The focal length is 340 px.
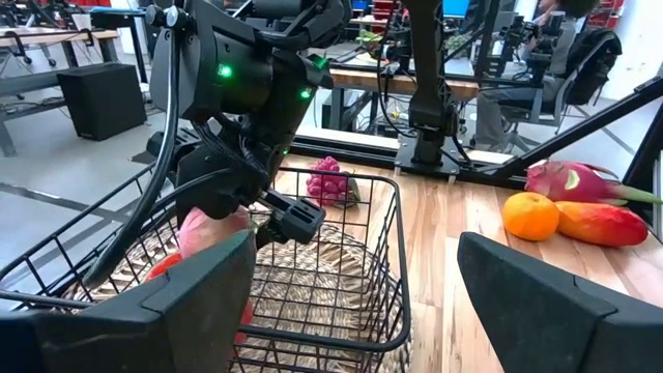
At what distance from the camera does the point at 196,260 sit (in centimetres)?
8.1

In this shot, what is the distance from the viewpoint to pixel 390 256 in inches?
18.03

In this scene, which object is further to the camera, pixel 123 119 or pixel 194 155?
pixel 123 119

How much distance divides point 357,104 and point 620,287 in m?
1.879

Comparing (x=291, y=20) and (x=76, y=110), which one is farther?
(x=76, y=110)

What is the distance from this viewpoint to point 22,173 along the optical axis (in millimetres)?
2361

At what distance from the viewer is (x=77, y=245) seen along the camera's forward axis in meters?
1.747

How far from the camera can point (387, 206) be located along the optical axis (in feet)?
1.868

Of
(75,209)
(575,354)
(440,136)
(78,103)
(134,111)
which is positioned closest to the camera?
(575,354)

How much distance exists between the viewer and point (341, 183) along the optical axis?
56.2 cm

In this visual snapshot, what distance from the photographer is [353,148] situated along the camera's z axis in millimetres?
743

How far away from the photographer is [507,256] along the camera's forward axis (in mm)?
84

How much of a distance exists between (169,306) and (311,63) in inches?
8.38

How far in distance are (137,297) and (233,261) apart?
2.6 centimetres

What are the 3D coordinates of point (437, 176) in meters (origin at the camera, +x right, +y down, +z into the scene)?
(0.203, -0.024, 0.655)

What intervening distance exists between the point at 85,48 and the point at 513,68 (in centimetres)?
388.1

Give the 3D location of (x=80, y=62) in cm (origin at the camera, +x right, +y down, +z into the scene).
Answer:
(-262.8, -131.1, 344.4)

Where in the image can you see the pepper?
(163, 266)
